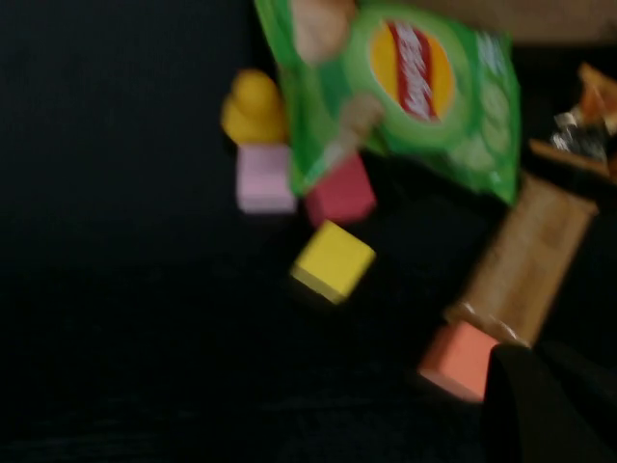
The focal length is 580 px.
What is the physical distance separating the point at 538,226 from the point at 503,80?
0.107 meters

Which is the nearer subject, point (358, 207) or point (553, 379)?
point (553, 379)

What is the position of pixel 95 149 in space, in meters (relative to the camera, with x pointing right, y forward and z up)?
(-0.137, 0.384, 0.059)

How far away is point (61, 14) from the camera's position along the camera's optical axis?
410 millimetres

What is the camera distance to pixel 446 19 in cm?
36.2

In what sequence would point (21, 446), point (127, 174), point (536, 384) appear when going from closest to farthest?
1. point (536, 384)
2. point (21, 446)
3. point (127, 174)

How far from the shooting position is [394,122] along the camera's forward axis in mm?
330

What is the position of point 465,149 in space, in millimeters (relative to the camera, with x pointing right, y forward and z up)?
(97, 354, 54)

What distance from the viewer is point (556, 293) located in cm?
41.4

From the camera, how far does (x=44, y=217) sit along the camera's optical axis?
36.6 centimetres

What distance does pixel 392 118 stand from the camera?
1.078 ft

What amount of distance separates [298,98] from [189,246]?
0.118 meters

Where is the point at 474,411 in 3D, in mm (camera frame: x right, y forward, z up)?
(110, 382, -112)

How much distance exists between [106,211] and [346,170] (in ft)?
0.514

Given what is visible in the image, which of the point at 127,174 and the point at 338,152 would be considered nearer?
the point at 338,152

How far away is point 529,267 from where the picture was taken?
0.402 metres

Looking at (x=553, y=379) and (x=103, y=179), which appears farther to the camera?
(x=103, y=179)

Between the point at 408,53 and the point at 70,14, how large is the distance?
0.792ft

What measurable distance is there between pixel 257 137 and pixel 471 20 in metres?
0.196

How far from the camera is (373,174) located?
41.6 centimetres

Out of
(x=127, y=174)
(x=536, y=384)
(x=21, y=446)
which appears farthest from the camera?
(x=127, y=174)

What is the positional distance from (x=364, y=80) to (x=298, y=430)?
212 millimetres

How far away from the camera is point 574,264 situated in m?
0.423
